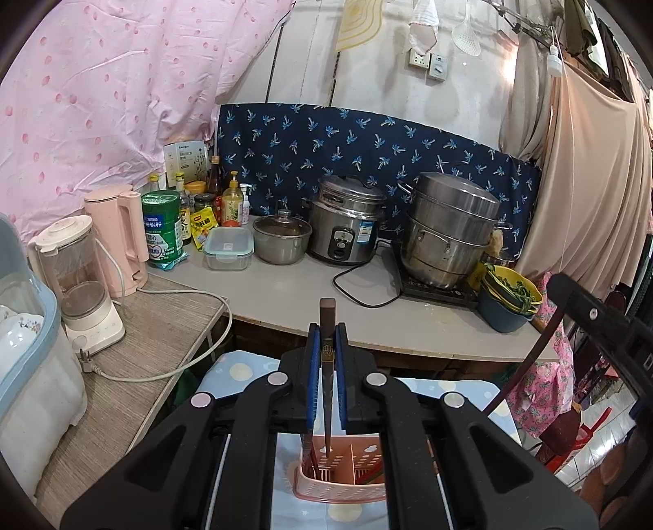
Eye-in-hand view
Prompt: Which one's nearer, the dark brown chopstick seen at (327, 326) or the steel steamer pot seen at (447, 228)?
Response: The dark brown chopstick.

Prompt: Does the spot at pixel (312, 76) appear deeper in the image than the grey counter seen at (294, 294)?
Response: Yes.

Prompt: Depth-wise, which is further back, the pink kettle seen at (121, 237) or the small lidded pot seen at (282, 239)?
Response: The small lidded pot.

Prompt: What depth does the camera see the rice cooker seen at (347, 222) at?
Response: Approx. 744 millimetres.

